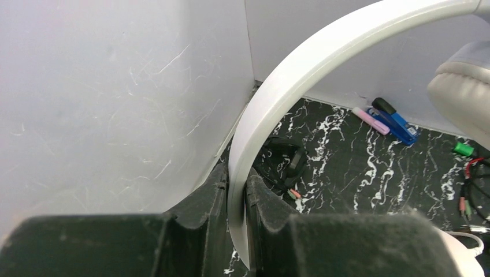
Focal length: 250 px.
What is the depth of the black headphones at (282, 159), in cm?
65.8
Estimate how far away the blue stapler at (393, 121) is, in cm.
65.4
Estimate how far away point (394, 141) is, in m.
0.681
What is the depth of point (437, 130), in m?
0.683
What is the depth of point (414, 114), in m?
0.699
